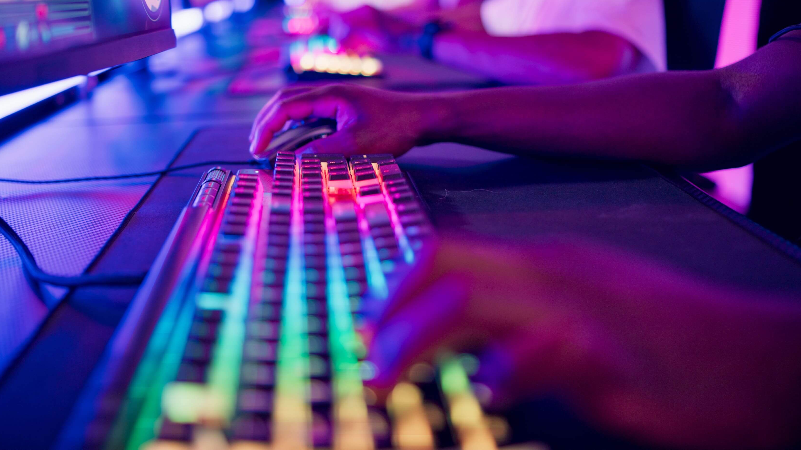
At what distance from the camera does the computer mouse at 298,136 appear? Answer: Approximately 572 mm.
